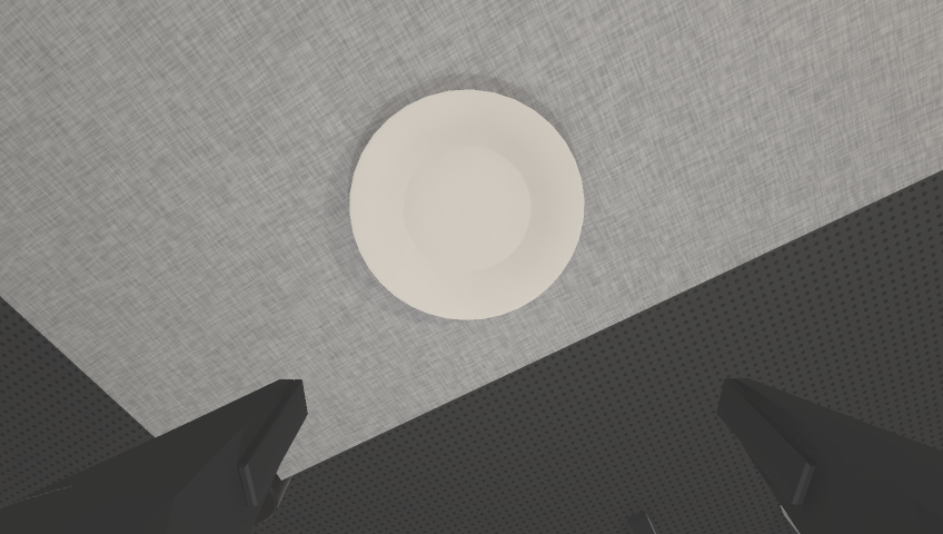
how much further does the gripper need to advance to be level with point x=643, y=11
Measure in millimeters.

Approx. 298 mm

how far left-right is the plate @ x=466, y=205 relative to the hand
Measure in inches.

Left: 0.6 in

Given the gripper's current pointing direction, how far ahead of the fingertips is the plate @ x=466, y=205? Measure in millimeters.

Approx. 296 mm

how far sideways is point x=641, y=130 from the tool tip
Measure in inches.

Right: 5.6 in

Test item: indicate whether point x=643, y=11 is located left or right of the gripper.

Right

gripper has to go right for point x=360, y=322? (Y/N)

N

